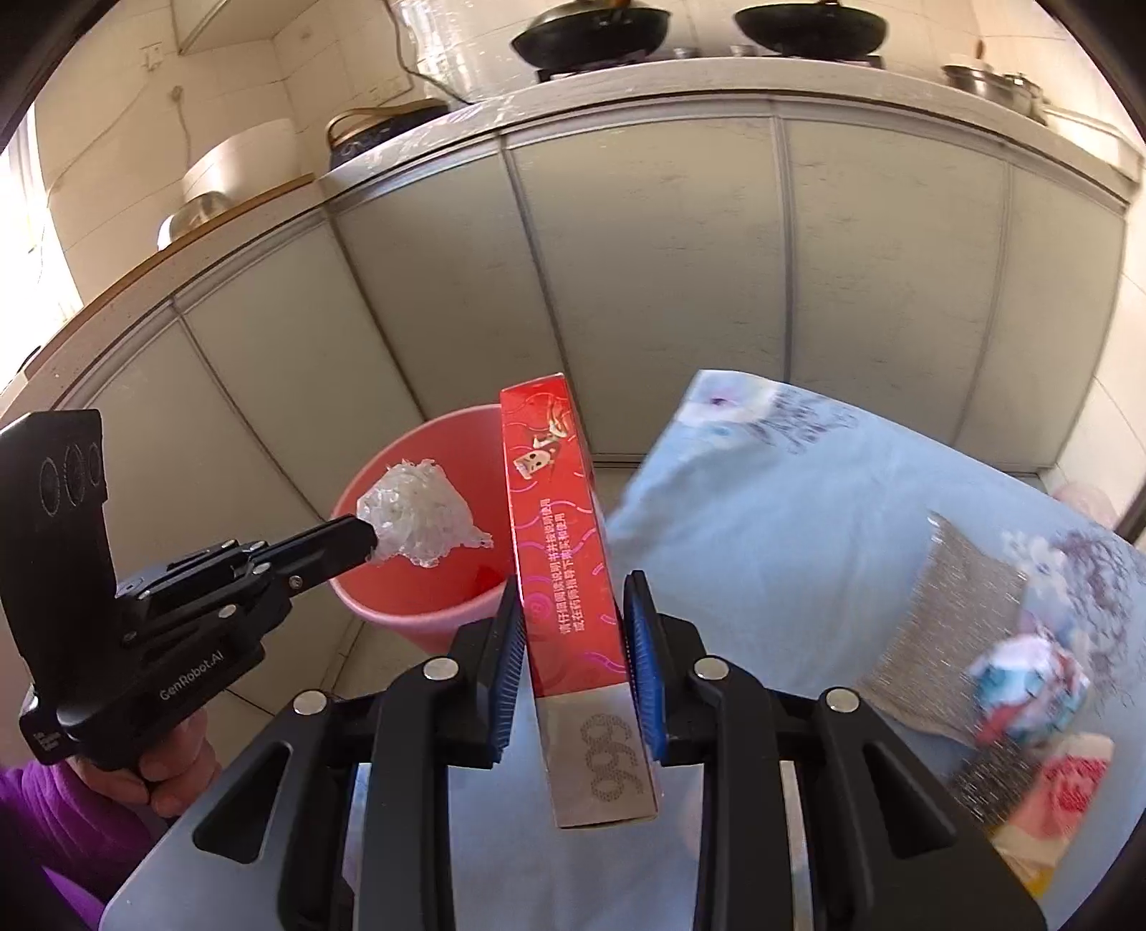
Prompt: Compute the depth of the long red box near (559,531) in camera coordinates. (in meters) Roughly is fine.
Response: 0.12m.

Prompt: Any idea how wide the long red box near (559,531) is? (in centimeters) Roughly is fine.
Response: 2cm.

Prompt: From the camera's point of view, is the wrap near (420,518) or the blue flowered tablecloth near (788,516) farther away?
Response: The blue flowered tablecloth.

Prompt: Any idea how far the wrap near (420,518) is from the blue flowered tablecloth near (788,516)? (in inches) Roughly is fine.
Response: 8in.

